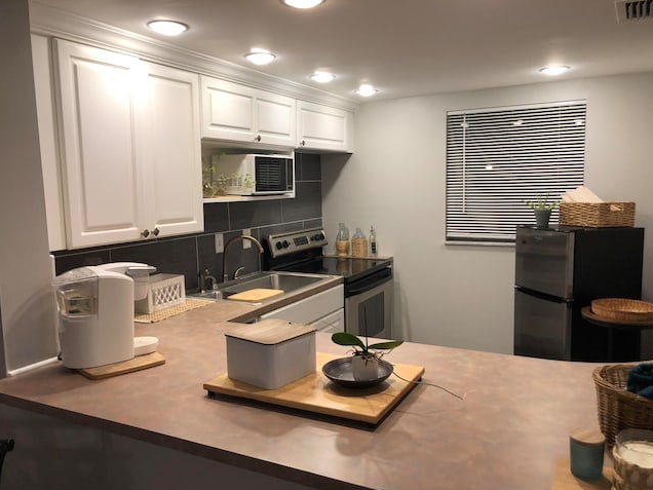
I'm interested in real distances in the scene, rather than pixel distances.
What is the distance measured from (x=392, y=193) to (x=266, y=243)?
3.80ft

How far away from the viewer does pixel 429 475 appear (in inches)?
43.9

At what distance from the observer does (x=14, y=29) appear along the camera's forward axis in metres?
1.79

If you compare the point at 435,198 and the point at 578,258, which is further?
the point at 435,198

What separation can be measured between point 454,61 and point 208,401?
2.35 meters

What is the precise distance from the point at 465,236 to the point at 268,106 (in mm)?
1860

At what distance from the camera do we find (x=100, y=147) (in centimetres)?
225

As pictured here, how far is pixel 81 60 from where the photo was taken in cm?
216

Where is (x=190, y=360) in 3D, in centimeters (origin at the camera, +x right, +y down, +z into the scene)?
(-48, 41, 191)

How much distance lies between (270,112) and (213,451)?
2497 millimetres

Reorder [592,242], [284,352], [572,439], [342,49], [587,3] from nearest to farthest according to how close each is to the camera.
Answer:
[572,439] → [284,352] → [587,3] → [342,49] → [592,242]

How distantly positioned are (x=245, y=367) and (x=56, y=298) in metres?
0.81

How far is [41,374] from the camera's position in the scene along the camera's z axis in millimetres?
1832

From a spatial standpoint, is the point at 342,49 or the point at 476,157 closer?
the point at 342,49

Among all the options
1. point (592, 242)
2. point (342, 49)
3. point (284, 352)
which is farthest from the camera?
point (592, 242)

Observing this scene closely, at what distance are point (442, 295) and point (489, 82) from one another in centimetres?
166

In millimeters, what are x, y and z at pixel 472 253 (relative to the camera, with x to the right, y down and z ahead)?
(1139, 64, 4158)

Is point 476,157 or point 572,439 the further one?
point 476,157

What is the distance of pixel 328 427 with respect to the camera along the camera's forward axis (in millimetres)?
1343

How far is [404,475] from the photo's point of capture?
3.66ft

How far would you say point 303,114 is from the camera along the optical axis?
12.3ft

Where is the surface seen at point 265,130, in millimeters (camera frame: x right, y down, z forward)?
(-379, -708, 3322)

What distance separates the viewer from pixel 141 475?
1.72 meters
